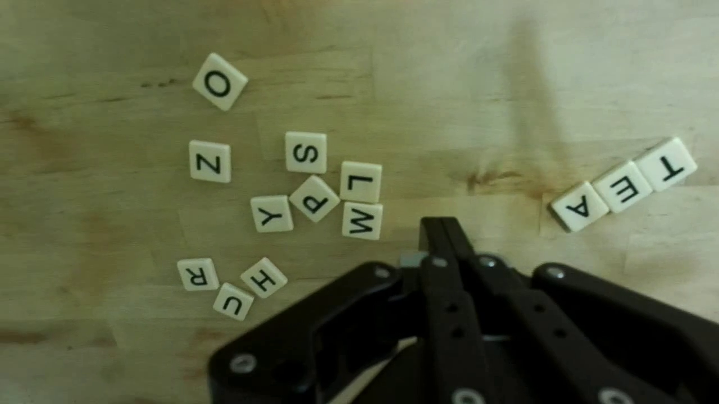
Teleop here, how wide is the block at (221, 82) so I can set the jaws (centimetres)?

2.0

Grasp planning: width of the tile at (315, 200) (centimetres)?

1.9

Give the depth of the block at (221, 82) relative to the camera. (Unit: centimetres)

18.0

